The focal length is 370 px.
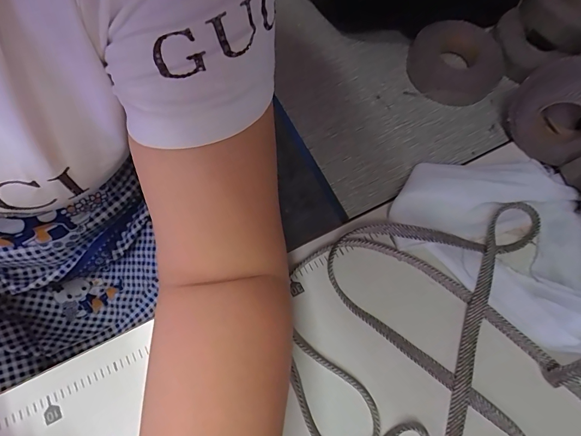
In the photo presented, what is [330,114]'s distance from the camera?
1.229 ft

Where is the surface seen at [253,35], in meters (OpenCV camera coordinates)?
(-0.017, -0.085, 0.173)

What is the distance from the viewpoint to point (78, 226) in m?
0.401

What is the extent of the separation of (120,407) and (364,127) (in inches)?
12.64

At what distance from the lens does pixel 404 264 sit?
12.40 inches

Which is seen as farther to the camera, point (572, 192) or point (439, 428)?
point (572, 192)

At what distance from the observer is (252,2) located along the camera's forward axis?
0.165 metres

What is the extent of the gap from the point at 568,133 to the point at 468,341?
0.214 metres

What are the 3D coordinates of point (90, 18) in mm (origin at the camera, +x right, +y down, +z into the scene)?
(-86, -86, 160)

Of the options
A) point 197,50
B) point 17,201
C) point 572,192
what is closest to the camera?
point 197,50

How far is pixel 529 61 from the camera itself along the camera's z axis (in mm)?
379

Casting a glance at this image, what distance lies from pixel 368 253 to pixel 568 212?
19.3cm

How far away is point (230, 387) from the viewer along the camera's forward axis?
0.188 metres

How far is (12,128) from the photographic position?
0.214 meters

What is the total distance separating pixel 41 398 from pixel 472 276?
0.344 m

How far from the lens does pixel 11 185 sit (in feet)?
0.810

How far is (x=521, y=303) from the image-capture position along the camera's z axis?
295 mm

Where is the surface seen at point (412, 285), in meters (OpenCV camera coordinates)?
(0.102, 0.056, 0.309)

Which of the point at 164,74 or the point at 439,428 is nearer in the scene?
the point at 164,74

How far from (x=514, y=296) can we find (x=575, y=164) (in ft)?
0.446

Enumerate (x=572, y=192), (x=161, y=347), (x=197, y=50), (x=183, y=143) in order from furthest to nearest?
(x=572, y=192) → (x=161, y=347) → (x=183, y=143) → (x=197, y=50)

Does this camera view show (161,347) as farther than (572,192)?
No

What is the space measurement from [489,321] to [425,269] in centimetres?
6.3
